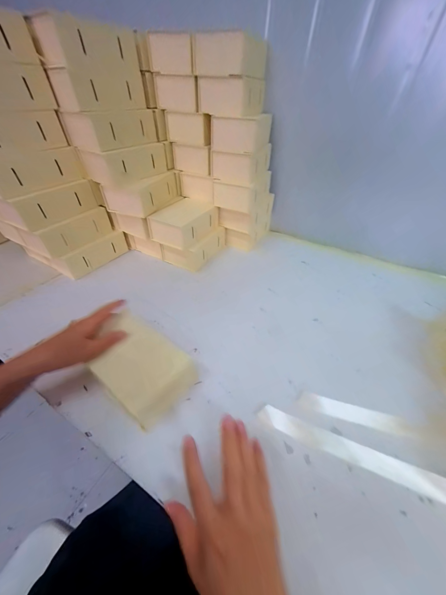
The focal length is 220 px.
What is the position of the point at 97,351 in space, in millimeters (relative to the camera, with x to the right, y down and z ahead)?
(-177, 76, 315)

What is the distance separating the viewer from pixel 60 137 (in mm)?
451

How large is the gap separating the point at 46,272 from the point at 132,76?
18.59 inches

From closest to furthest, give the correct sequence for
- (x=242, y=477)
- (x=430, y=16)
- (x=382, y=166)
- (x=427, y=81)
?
(x=242, y=477), (x=430, y=16), (x=427, y=81), (x=382, y=166)

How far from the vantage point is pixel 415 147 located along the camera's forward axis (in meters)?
0.499

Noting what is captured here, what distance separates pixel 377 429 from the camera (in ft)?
1.007

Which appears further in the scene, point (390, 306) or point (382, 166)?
point (382, 166)

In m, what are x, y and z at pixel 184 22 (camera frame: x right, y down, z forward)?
(-0.080, -0.569, 0.463)

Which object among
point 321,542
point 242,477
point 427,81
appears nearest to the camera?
point 242,477

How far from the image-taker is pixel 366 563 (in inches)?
8.77

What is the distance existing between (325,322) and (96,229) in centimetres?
55.6

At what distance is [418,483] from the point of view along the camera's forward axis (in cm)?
26.4

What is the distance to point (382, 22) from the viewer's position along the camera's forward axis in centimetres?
40.5

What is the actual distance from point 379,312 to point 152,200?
0.562 metres

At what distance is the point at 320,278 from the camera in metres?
0.548

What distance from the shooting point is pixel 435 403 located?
33.6 cm

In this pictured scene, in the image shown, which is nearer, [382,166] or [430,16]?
[430,16]

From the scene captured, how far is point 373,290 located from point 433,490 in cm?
38.0

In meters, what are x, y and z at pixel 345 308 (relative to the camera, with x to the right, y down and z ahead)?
(0.268, 0.023, 0.488)

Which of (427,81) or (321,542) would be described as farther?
(427,81)

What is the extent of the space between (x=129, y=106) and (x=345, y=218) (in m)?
0.624

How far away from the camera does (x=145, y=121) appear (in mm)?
481

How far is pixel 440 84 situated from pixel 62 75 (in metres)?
0.694
